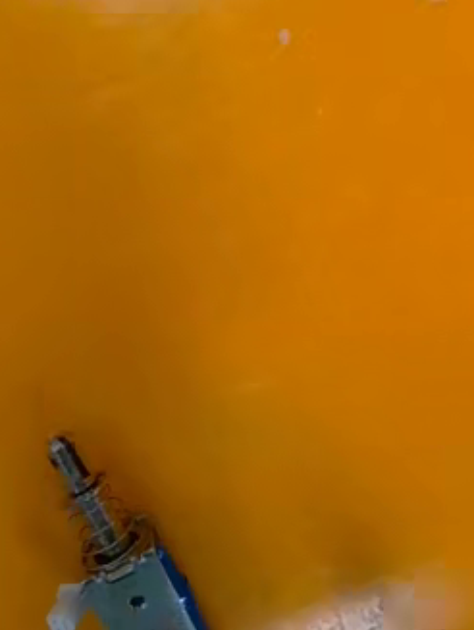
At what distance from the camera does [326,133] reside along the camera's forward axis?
0.130 metres

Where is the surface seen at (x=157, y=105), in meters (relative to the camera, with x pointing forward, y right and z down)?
(0.124, -0.013, -0.034)

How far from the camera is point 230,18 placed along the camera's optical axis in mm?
122

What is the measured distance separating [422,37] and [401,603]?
0.377 feet

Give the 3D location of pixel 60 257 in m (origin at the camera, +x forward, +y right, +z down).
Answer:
(0.128, -0.029, -0.010)

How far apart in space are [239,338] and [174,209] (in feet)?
0.086

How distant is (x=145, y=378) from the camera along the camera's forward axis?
13.7cm

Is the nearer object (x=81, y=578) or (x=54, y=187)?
(x=54, y=187)

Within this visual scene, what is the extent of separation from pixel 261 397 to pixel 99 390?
30mm

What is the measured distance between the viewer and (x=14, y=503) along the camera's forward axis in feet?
0.456

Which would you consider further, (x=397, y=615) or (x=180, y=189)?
(x=397, y=615)

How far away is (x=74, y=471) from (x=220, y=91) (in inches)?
2.75

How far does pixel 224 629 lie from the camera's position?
0.508 ft

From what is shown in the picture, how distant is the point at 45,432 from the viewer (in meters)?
0.136

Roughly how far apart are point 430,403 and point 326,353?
25 mm

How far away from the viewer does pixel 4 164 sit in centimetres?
12.3

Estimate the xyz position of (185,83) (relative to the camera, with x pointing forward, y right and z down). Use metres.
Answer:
(0.124, -0.008, -0.038)

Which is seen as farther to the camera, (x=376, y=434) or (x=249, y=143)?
(x=376, y=434)

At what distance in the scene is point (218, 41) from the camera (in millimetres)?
123

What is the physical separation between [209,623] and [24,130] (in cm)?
10.1

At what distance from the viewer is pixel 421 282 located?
0.141 metres
